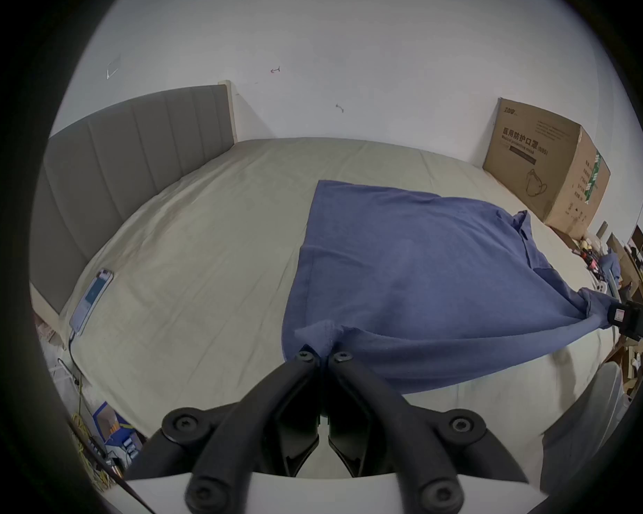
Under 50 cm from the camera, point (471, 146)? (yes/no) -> No.
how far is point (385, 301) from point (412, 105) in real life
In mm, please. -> Best guess: 1074 mm.
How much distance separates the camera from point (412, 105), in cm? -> Roughly 75.0 cm from the viewpoint.
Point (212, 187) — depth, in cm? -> Roughly 47.3 cm from the viewpoint.
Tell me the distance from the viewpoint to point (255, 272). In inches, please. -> Maybe 10.3 in.
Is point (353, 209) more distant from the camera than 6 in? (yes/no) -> Yes.
